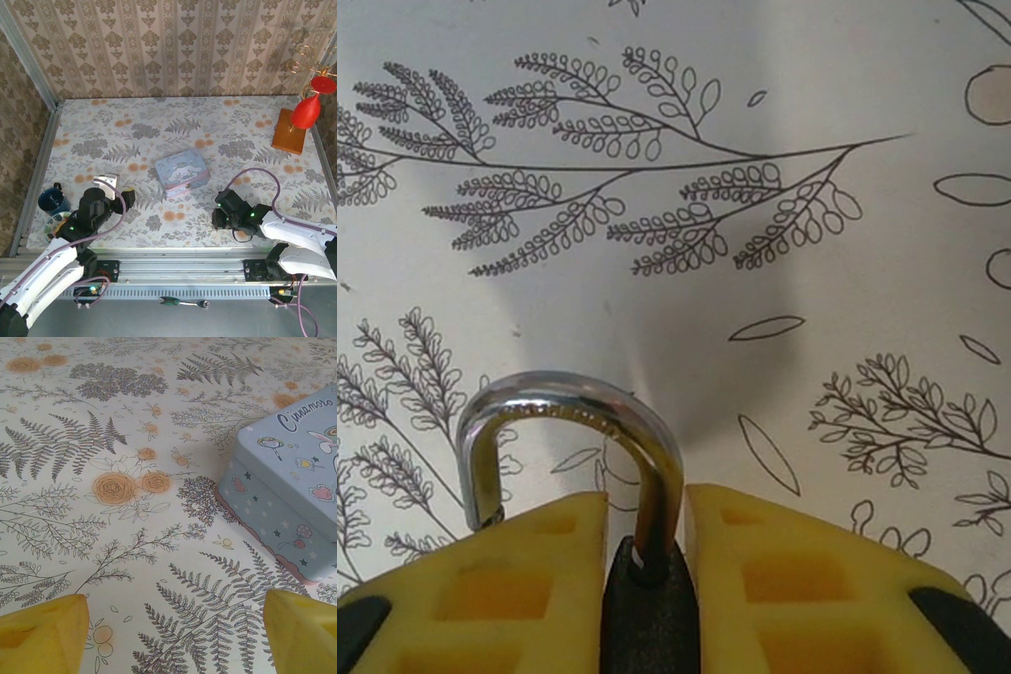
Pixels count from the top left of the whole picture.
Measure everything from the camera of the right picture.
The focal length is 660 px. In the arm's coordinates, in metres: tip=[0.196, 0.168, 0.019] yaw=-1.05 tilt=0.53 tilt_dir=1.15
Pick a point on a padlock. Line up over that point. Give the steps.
Padlock: at (651, 608)
Where the gripper would land: (646, 520)
Error right in the picture ≈ 0.005 m
Error up in the picture ≈ -0.004 m
Picture right, in the arm's axes = (cos(yaw), sin(yaw)) = (cos(-1.05), sin(-1.05)) = (0.498, -0.867)
Picture up, in the arm's axes = (-sin(yaw), cos(yaw)) = (0.867, 0.498)
Move = error right * picture right + error up * picture up = 0.005 * (0.498, -0.867) + (-0.004) * (0.867, 0.498) = (-0.001, -0.006) m
New position = tip + move = (0.196, 0.168) + (-0.001, -0.006) = (0.195, 0.162) m
Distance to move = sqrt((-0.001)^2 + (-0.006)^2) = 0.006 m
Lined up before moving (within 0.02 m)? 0.006 < 0.02, so yes
